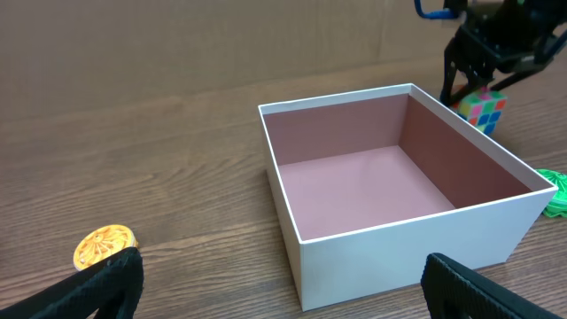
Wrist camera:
How far do the fingertips need to slide left or right to match up with the many-coloured puzzle cube seen at (x=479, y=109)?
a) 9.9 inches left
b) 9.9 inches right
b
Must the jaws be moved left so they line up with the box seen at (x=399, y=187)?
a) Yes
b) No
b
In the direction the fingers point, how far is the box seen at (x=399, y=187) ahead of the jaws?
a) 8.5 inches
b) 16.5 inches
c) 4.4 inches
d) 32.1 inches
a
Question for the scene: gripper goes 7 inches ahead in its facing direction — is the many-coloured puzzle cube seen at (x=479, y=109) still beyond it?
a) Yes
b) No
a
